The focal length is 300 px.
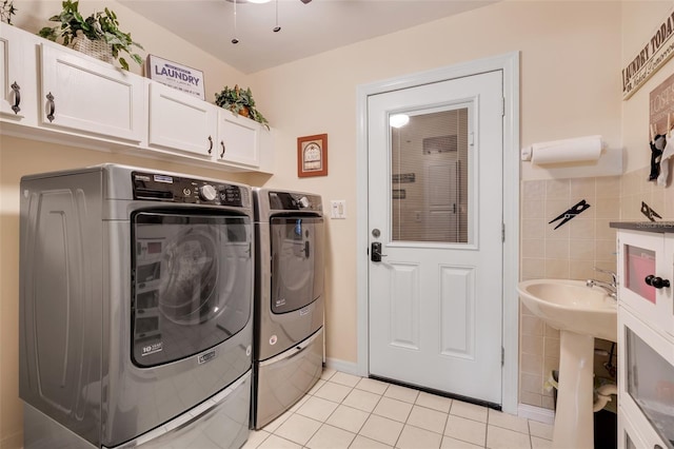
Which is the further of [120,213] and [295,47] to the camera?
[295,47]

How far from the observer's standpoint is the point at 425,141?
2.09m

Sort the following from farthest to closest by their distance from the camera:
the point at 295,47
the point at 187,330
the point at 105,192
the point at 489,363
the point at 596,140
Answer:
the point at 295,47 → the point at 489,363 → the point at 596,140 → the point at 187,330 → the point at 105,192

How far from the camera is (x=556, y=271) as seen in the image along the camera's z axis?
173cm

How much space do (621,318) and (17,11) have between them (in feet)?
9.39

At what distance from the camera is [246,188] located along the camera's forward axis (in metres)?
1.59

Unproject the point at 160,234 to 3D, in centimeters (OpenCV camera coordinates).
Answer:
(-68, 4, 117)

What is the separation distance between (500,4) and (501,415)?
8.15 feet

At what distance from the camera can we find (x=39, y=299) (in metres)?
1.31

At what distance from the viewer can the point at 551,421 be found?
1743 millimetres

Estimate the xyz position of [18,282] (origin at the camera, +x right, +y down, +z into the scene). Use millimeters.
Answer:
(-1584, 291, 1512)

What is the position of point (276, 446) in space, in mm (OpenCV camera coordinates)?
(-316, 1158, 1588)

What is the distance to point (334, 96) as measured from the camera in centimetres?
238

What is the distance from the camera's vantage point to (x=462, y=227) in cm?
199

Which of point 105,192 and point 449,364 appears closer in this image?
point 105,192

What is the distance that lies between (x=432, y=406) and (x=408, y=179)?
149cm

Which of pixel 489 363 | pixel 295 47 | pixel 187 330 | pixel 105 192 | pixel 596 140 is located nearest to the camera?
pixel 105 192

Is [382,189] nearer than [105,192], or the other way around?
[105,192]

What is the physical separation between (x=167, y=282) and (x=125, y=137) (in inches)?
37.7

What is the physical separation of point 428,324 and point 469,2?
81.2 inches

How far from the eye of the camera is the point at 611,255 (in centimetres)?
162

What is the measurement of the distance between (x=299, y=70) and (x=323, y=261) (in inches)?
62.9

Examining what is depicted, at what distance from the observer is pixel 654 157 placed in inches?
49.1
